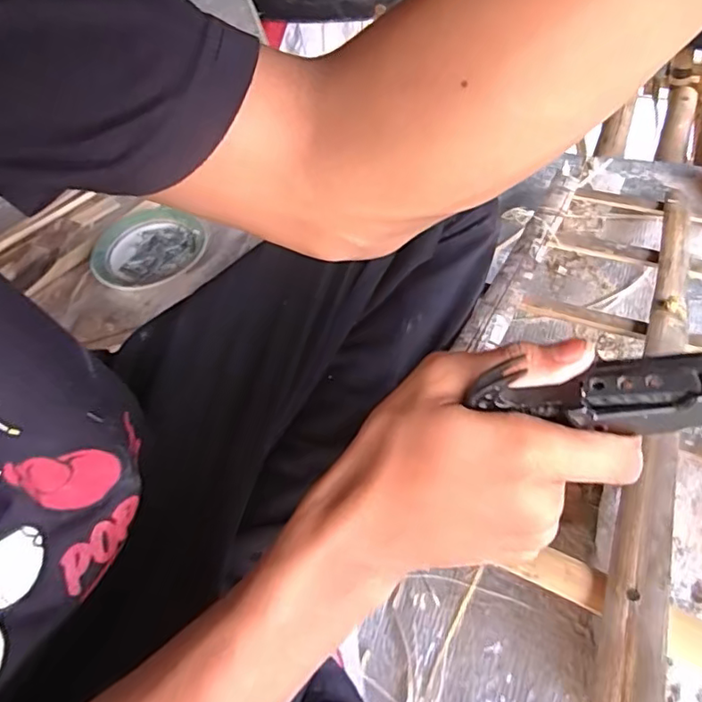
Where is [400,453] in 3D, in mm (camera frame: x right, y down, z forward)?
(24, 40, 249)

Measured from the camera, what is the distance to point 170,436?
43.5cm

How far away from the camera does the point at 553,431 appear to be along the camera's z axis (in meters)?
0.229

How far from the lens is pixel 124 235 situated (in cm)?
76.2

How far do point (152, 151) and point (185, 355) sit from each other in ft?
0.938

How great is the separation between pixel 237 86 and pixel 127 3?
0.138ft

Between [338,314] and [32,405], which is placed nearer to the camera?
[32,405]

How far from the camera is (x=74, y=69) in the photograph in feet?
0.571

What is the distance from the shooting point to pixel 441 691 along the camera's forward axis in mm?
415

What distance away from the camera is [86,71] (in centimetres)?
17.5

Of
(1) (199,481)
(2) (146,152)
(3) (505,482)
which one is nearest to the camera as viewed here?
(2) (146,152)

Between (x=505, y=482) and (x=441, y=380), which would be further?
(x=441, y=380)

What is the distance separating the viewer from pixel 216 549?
0.376 m

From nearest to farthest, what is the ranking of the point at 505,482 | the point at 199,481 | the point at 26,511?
1. the point at 505,482
2. the point at 26,511
3. the point at 199,481

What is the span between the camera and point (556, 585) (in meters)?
0.306

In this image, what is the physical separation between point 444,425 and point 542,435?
39 mm

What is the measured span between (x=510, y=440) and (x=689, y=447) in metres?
0.197

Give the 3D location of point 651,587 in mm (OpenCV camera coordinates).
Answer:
(151, 113, 289)

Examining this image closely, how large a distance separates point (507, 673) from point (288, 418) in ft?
0.719

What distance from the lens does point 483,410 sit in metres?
0.239

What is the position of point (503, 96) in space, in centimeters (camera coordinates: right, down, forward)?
(4.6, -7.6, 15.2)

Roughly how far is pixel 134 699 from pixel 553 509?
182 mm

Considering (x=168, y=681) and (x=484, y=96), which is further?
(x=168, y=681)
